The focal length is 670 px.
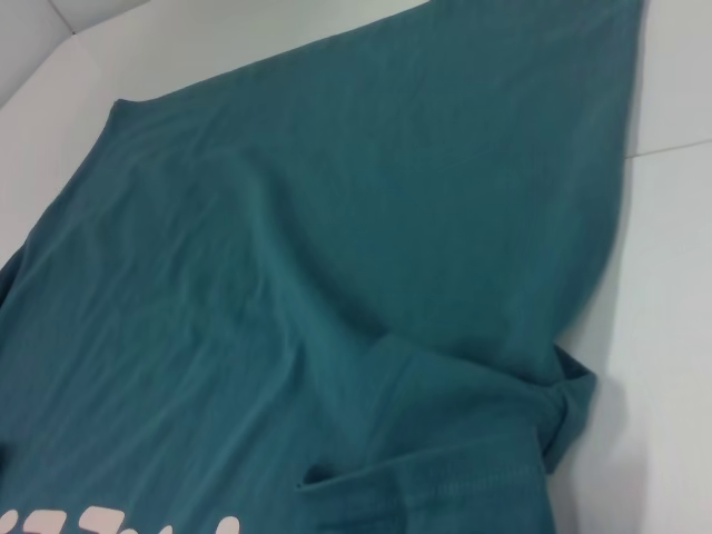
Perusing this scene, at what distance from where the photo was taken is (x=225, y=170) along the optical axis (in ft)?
1.755

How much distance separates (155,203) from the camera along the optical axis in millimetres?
551

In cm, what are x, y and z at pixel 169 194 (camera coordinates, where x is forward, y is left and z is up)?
(55.1, 15.7, 6.2)

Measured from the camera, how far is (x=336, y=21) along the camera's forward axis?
648 millimetres

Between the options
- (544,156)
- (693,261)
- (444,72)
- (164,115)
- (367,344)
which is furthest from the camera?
(164,115)

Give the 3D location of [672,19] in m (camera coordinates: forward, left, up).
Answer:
(0.412, -0.188, 0.152)

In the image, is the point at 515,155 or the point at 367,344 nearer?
the point at 367,344

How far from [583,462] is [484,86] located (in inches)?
11.06

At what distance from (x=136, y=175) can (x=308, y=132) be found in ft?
0.602

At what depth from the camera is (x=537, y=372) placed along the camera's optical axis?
27.8 centimetres

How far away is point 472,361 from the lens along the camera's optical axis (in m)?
0.297

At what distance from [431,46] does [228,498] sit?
1.214 ft

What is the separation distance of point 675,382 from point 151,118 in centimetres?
57.7

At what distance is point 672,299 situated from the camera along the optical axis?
0.913ft

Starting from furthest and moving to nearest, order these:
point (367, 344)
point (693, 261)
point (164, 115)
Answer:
point (164, 115)
point (367, 344)
point (693, 261)

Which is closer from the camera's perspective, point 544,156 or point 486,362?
point 486,362

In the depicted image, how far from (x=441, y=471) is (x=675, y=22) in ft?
1.028

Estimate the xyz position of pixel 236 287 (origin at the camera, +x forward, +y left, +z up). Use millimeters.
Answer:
(421, 79, -11)

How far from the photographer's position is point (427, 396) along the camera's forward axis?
28.9 cm

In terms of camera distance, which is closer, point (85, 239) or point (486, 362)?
point (486, 362)

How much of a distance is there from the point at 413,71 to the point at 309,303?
0.743 feet

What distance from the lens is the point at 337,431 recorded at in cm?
30.3

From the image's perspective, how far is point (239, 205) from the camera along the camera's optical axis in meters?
0.488
